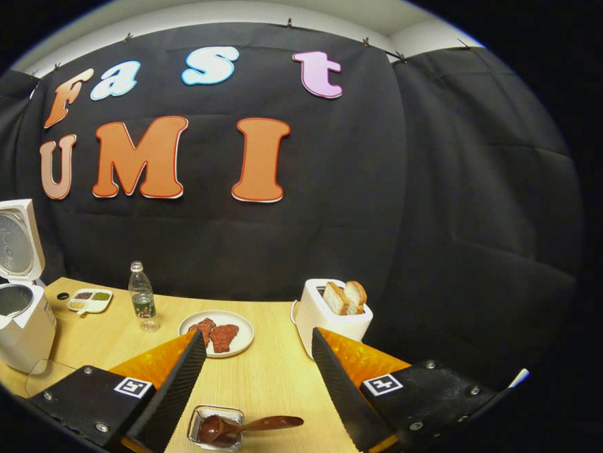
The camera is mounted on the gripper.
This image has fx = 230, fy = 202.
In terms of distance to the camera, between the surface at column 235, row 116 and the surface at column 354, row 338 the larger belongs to the surface at column 235, row 116.
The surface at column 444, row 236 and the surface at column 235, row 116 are thirty-two inches apart.
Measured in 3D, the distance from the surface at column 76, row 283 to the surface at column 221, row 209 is thirty inches.
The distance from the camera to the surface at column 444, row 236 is twenty-five inches.
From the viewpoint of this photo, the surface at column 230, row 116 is twenty-three inches away.
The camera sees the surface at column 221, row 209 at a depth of twenty-six inches.
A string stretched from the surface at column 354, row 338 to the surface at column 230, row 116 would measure thirty inches.
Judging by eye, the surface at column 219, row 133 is twenty-three inches from the camera.
